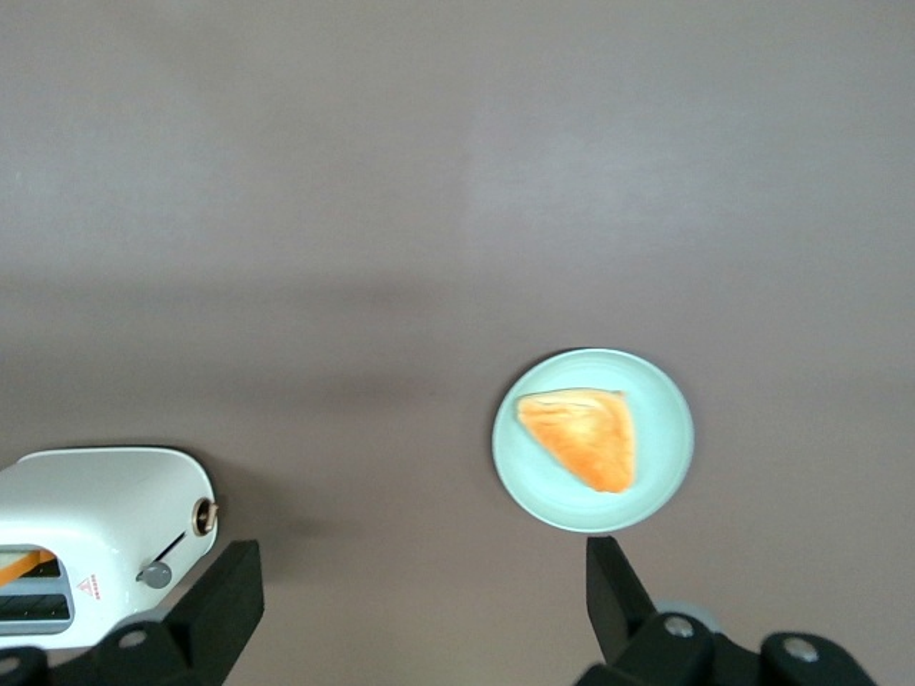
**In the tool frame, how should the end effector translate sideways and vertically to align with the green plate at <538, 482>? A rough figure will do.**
Go 9 cm to the right and 15 cm down.

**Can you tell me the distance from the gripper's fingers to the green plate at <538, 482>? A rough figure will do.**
Close to 45 cm.

